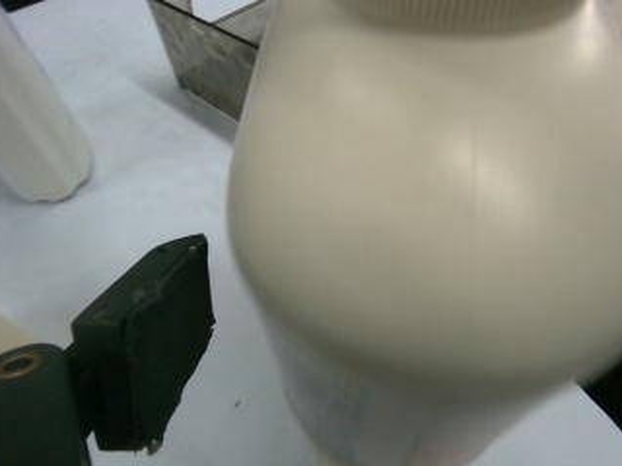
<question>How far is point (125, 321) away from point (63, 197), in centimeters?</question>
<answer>25.9 centimeters</answer>
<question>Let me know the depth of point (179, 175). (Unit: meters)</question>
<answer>0.295 meters</answer>
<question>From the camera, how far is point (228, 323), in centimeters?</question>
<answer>22.6 centimeters</answer>
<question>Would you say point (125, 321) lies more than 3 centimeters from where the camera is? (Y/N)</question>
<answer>Y</answer>
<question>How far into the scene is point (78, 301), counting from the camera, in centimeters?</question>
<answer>24.0 centimeters</answer>
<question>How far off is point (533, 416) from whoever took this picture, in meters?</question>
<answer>0.188 meters</answer>
